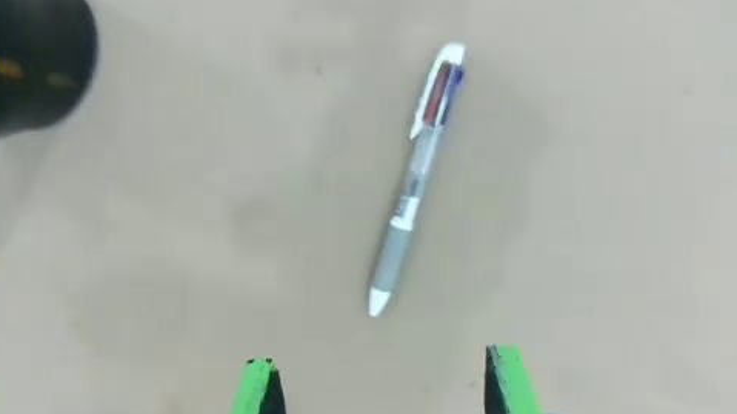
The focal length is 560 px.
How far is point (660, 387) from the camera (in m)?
0.330
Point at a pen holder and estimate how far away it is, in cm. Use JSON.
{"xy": [31, 25], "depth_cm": 17.9}
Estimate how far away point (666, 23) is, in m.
0.253
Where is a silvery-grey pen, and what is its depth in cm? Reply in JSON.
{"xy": [445, 76], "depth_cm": 25.6}
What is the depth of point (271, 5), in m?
0.243
